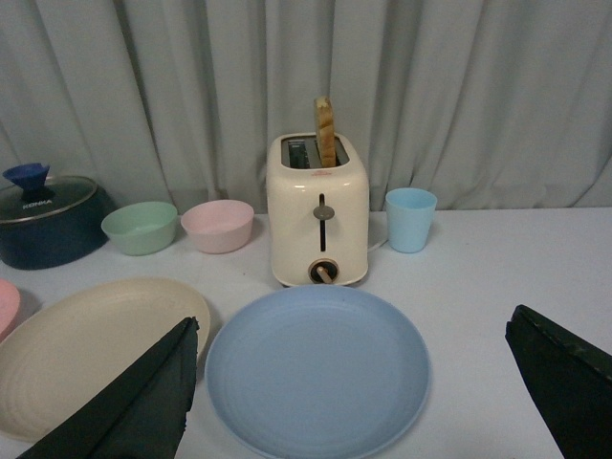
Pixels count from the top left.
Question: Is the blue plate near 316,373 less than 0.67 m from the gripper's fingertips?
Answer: yep

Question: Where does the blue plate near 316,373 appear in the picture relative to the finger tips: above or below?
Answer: below

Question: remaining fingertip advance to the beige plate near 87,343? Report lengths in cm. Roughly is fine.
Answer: 24 cm

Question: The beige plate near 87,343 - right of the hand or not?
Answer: nope

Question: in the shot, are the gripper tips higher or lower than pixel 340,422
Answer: higher

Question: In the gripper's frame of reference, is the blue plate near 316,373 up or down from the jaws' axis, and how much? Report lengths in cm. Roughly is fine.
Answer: down: 26 cm

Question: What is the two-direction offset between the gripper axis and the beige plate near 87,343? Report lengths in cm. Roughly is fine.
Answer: left: 27 cm, then down: 26 cm

